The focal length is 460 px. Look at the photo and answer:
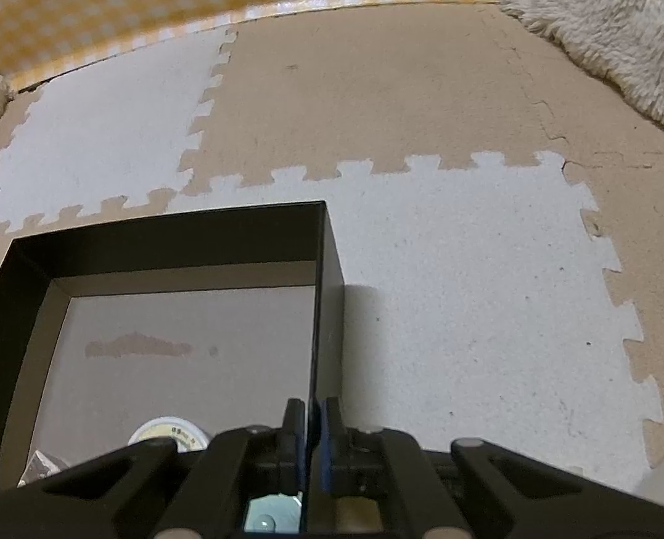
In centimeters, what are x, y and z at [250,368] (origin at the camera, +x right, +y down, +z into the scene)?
(-4.4, 5.3, 23.7)

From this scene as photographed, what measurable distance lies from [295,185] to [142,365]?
6.21 inches

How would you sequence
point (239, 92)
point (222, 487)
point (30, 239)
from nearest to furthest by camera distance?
point (222, 487) < point (30, 239) < point (239, 92)

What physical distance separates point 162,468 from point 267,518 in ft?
0.387

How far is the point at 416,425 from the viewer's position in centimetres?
21.1

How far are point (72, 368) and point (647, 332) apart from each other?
0.350 metres

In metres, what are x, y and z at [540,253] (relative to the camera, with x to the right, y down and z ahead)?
(0.125, -0.011, 0.256)

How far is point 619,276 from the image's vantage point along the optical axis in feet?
0.784

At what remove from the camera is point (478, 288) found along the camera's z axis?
249 millimetres

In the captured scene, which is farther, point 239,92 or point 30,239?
point 239,92

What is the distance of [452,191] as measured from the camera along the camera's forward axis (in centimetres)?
29.3

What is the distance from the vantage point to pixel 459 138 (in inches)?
12.63

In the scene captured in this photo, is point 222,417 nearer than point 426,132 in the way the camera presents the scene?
Yes

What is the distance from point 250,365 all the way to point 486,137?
233 mm

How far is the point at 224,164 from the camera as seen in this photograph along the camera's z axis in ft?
1.122

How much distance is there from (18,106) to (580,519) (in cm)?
71.6

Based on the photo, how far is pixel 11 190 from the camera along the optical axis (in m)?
0.389

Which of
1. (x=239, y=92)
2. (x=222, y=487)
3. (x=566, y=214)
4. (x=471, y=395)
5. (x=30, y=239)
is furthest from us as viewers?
(x=239, y=92)

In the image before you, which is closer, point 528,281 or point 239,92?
point 528,281

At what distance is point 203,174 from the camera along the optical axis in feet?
1.110

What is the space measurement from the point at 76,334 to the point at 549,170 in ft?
1.118

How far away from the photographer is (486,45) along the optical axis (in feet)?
1.301

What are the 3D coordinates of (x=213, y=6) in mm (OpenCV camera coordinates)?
(-141, -323, 480)
